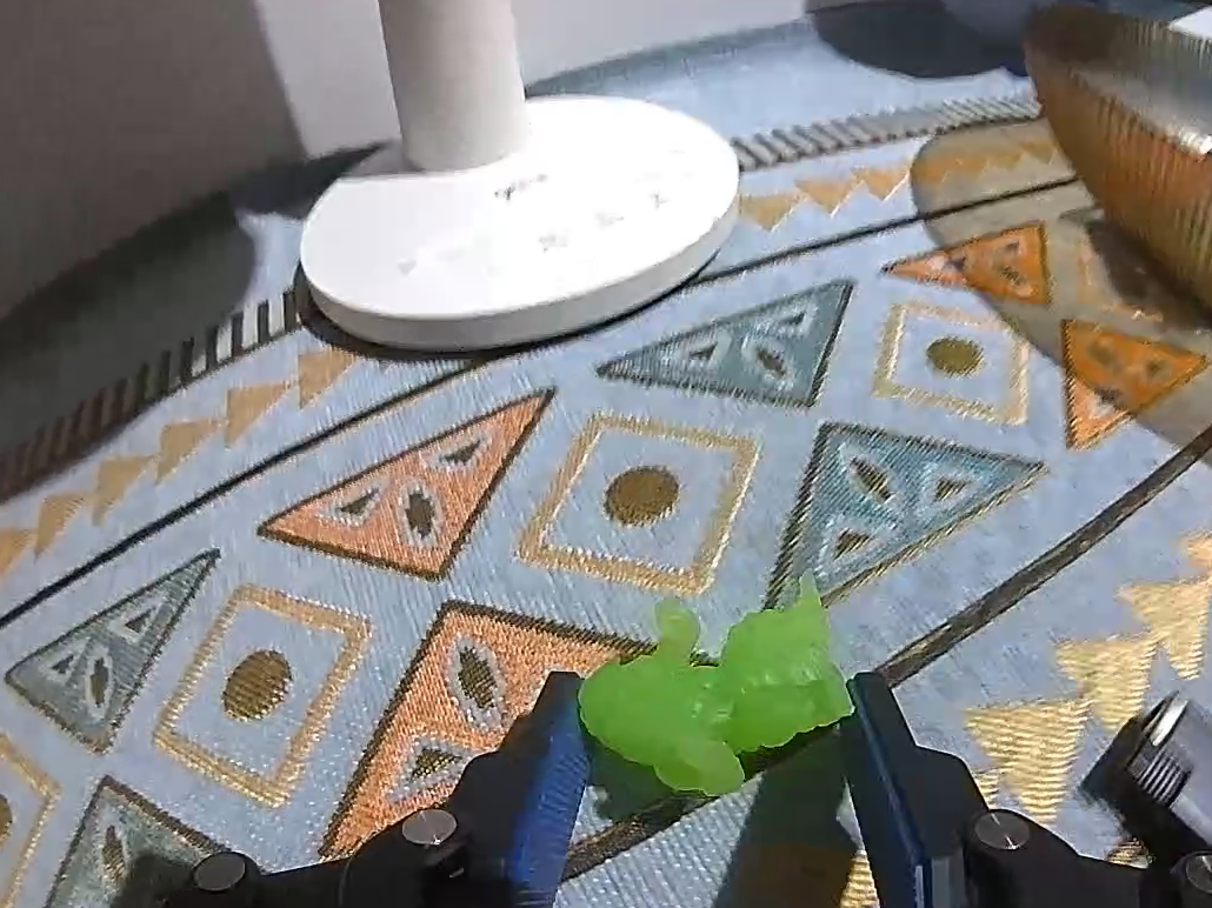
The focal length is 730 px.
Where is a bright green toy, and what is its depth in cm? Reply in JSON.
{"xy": [674, 715], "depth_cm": 10.9}
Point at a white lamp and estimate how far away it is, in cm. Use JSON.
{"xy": [512, 217], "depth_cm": 21.1}
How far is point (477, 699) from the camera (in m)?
0.134
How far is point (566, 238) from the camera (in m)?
0.202
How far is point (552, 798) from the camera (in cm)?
9.0
